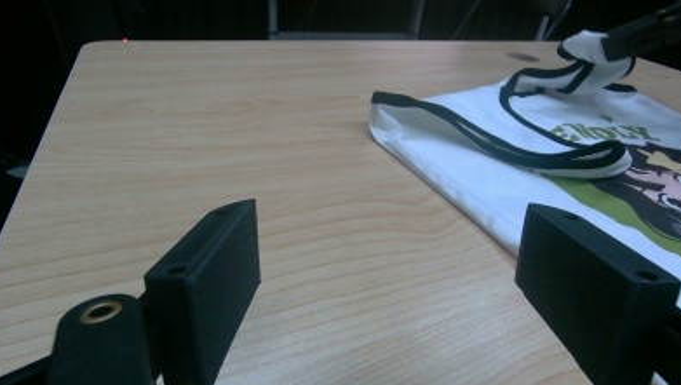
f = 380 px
<question>Point 608,361 vs point 448,251: is the first one nearer the camera?
(1) No
(2) Yes</question>
<answer>2</answer>
<question>Point 337,103 vs the shirt at 542,183: is the first one nearer the camera?
(1) Yes
(2) No</question>
<answer>2</answer>
<question>Point 523,63 vs point 354,370: is the first one nearer the camera?
(1) No
(2) Yes</question>
<answer>1</answer>
<question>Point 549,157 vs point 438,375: is the first one nearer the camera?
(1) Yes
(2) No</question>
<answer>2</answer>
<question>If I drew a straight line from point 438,375 to the shirt at 542,183, how long would it be?
(1) 0.088 m
(2) 0.164 m</question>
<answer>2</answer>
<question>Measure the straight-line distance from point 354,370 to point 549,157.
(1) 0.586 m
(2) 0.203 m
(3) 0.345 m</question>
<answer>2</answer>
